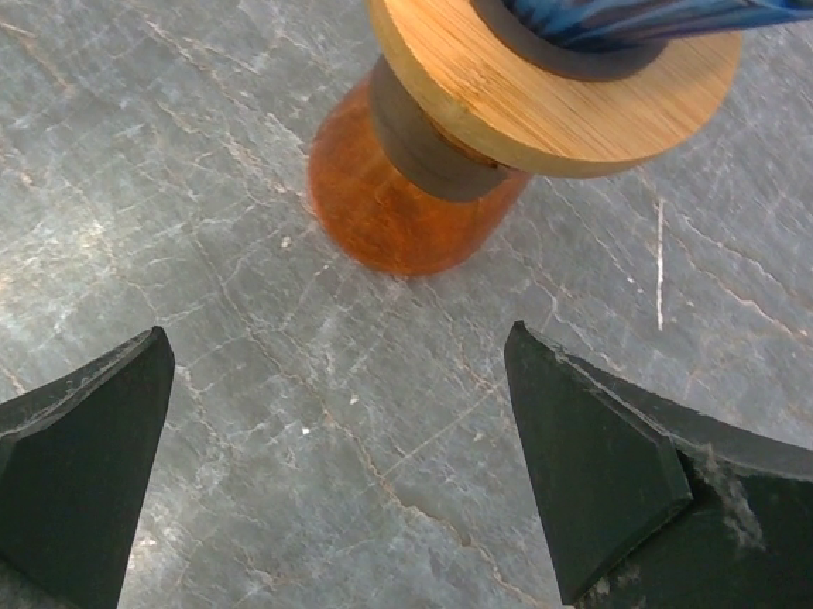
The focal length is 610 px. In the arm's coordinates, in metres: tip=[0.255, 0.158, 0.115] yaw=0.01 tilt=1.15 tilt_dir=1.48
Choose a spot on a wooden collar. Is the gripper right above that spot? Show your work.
Wooden collar: pixel (539, 88)
Spot straight below the gripper: (280, 375)
Gap right in the picture ≈ 0.040 m
Gap up in the picture ≈ 0.055 m
Picture right, in the arm's axes = (cos(yaw), sin(yaw)) = (cos(0.01), sin(0.01)) = (1.000, 0.010)
Picture up, in the arm's axes = (-sin(yaw), cos(yaw)) = (-0.010, 1.000)
Move = gap right × picture right + gap up × picture up = 0.040 × (1.000, 0.010) + 0.055 × (-0.010, 1.000) = (0.039, 0.055) m
Goal = tip + move = (0.255, 0.158) + (0.039, 0.055) = (0.294, 0.213) m
Distance to move = √(0.039² + 0.055²) = 0.067 m
Lined up (within 0.02 m)? 0.067 ≥ 0.02, so no
